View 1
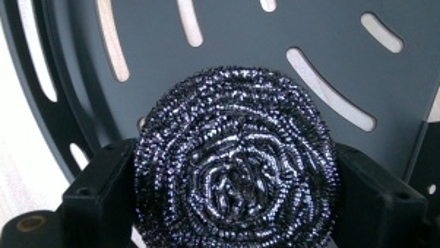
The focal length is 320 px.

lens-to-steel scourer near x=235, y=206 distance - 2.7 in.
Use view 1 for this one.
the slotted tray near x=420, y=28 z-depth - 6.4 in.
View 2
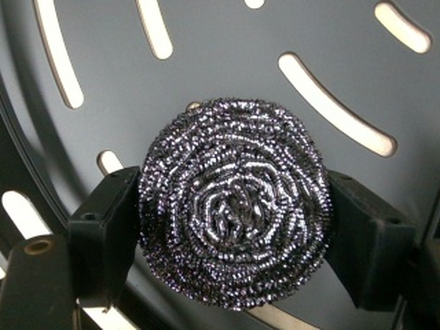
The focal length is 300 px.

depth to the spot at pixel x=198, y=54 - 4.5 in.
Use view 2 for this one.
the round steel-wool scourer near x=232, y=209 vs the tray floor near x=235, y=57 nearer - The round steel-wool scourer.
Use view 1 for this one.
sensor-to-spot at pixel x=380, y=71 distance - 6.3 in.
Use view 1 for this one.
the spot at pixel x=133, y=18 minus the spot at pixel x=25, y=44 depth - 1.2 in.
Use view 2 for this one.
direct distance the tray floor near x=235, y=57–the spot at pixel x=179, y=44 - 0.9 in.
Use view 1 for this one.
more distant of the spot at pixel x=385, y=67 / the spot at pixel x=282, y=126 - The spot at pixel x=385, y=67.
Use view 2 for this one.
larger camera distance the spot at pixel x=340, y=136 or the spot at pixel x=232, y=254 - The spot at pixel x=340, y=136.
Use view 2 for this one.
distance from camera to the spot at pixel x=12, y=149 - 4.4 in.
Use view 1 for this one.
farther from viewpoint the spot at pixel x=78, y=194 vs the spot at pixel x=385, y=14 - The spot at pixel x=385, y=14.
